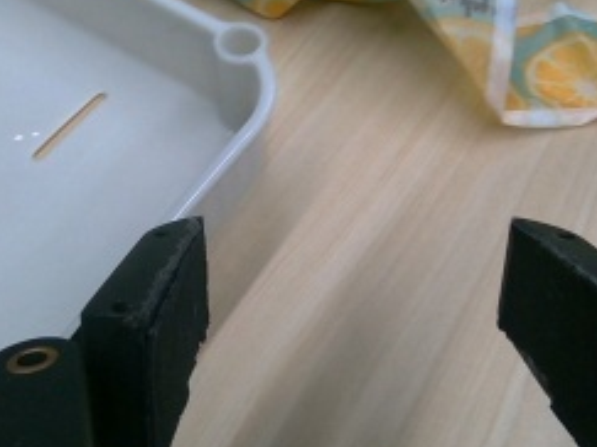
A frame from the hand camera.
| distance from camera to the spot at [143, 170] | 19 centimetres |
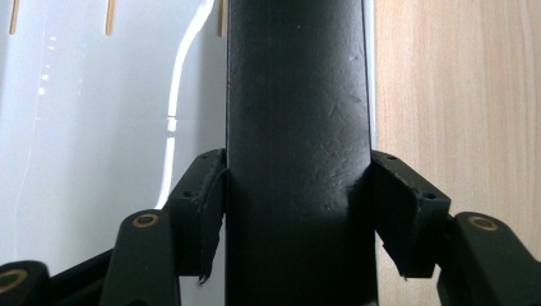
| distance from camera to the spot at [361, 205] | 8 centimetres |
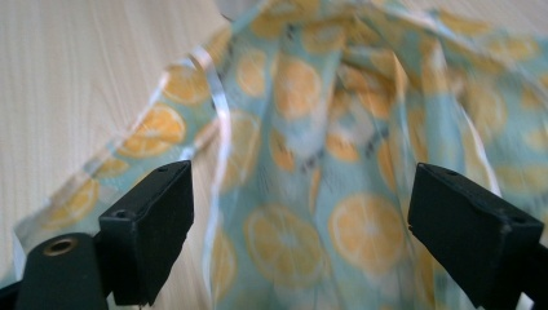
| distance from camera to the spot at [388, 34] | 19 centimetres |
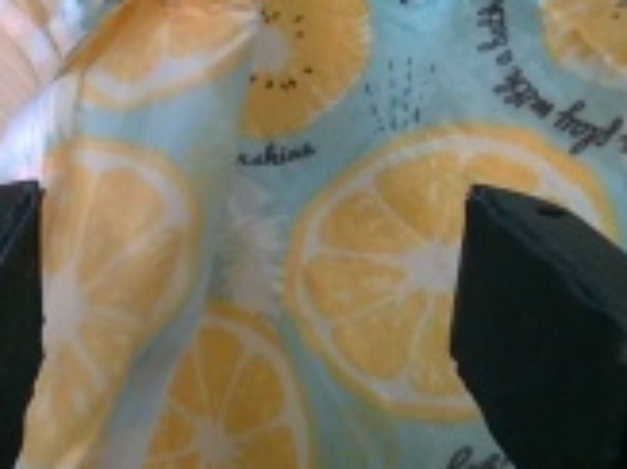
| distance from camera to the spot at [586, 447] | 8 centimetres |
